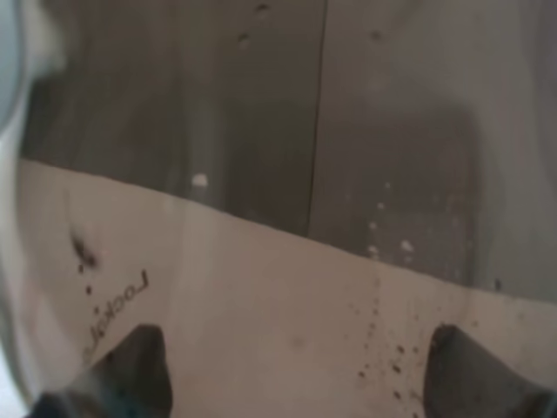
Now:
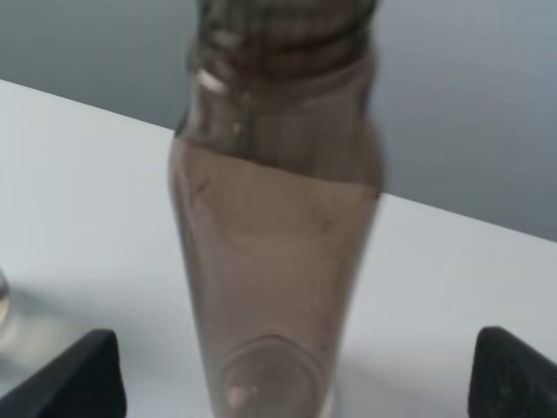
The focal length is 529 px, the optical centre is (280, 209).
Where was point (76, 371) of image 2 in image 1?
on the gripper
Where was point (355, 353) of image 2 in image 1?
out of view
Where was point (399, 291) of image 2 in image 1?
out of view
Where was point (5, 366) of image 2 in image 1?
out of view
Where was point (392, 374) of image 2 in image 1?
out of view
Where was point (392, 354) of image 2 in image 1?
out of view
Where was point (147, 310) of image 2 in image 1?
out of view
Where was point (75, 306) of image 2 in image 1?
out of view
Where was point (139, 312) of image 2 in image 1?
out of view
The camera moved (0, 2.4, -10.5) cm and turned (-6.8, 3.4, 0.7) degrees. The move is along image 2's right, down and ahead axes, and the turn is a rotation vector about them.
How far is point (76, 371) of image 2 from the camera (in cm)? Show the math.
Match in image 1: it moves with the camera, so can't triangulate
Estimated depth: about 9.6 cm
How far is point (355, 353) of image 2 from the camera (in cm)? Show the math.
Match in image 1: out of view, so can't triangulate
Estimated depth: about 31.4 cm
